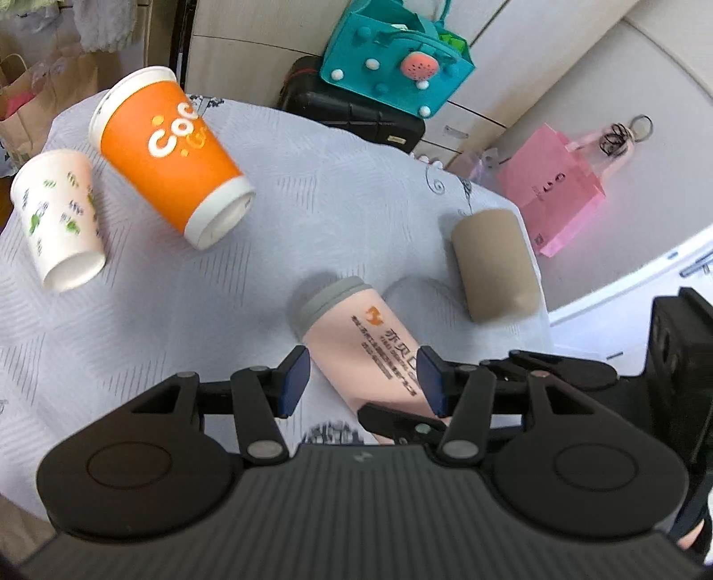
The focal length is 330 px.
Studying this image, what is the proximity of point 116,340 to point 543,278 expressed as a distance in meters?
0.99

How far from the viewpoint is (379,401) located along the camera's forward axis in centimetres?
18.5

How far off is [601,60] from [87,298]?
1285mm

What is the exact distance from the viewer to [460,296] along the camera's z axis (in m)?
0.34

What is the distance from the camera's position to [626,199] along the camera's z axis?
2.085ft

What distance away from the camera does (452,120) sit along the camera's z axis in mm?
1027

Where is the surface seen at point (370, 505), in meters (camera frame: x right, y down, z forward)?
(0.002, 0.038, 0.046)

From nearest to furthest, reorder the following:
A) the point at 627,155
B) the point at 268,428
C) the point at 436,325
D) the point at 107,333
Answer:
the point at 268,428, the point at 107,333, the point at 436,325, the point at 627,155

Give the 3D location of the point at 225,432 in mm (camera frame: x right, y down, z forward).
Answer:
(-90, 104, 190)

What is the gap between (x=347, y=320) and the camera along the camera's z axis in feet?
0.65

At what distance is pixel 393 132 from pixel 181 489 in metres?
0.82

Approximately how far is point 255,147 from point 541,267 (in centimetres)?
88.2

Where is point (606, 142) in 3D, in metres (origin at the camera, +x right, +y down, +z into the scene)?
(0.661, -0.360, 0.658)

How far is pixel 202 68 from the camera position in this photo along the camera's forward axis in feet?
2.30

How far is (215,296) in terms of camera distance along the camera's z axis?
227 millimetres

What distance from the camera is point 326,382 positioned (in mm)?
237

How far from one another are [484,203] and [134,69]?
1.07 m

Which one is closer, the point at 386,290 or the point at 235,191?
the point at 235,191

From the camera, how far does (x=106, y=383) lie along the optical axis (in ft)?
0.54

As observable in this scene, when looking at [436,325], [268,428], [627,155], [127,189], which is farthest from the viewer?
[627,155]

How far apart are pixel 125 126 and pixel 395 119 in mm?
664

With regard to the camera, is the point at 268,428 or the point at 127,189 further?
the point at 127,189

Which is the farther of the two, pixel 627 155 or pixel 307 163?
pixel 627 155
